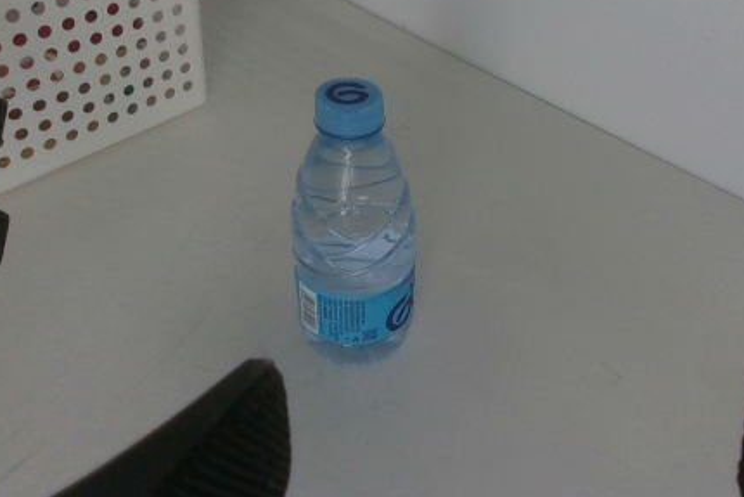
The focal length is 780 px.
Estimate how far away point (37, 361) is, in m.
0.419
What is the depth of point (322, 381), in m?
0.425
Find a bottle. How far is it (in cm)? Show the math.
Location: (353, 238)
Edge pixels: (293, 220), (414, 220)
Size in the image = 414 - 293 = 121 px
Real size ≈ 5.9 cm
Distance from the camera = focal length × real size / size in the image = 780 × 5.9 / 121 = 38.0 cm
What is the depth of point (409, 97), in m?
0.663
